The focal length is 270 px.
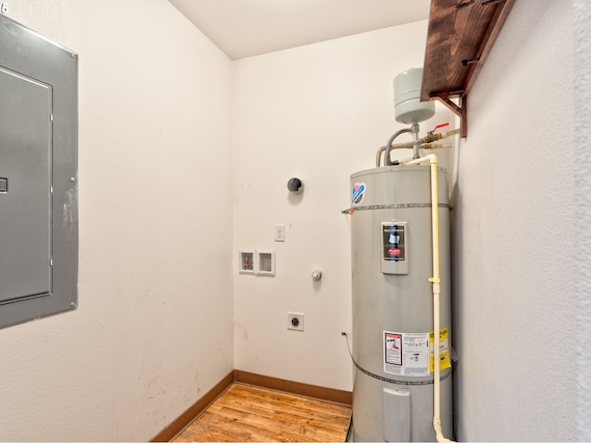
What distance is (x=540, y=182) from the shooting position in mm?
546

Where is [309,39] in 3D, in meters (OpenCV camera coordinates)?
(0.09, -1.25, 1.84)

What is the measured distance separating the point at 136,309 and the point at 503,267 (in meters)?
1.49

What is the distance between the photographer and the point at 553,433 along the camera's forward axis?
495 millimetres

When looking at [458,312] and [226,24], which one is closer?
[458,312]

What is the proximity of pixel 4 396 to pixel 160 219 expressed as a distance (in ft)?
2.79

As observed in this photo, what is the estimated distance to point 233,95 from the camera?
6.85ft

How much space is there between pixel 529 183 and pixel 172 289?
160cm

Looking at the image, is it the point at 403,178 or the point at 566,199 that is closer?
the point at 566,199

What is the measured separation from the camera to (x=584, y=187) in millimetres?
264

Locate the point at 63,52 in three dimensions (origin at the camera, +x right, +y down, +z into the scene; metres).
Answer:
(-0.88, -0.64, 1.01)

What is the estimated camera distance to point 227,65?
6.72ft

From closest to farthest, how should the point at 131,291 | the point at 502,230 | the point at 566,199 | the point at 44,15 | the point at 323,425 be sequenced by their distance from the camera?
the point at 566,199
the point at 502,230
the point at 44,15
the point at 131,291
the point at 323,425

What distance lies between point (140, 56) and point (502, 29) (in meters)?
1.52

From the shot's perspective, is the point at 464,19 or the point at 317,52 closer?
the point at 464,19

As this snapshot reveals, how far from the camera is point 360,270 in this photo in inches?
53.5

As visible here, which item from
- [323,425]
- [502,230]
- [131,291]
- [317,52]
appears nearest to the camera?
[502,230]

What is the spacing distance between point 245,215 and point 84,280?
112cm

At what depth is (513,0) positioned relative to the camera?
26.7 inches

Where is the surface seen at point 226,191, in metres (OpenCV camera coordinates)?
(-0.52, -0.23, 2.02)

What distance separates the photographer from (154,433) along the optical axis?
137 centimetres

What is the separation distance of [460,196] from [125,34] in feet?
5.82

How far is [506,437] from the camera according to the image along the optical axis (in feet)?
2.32
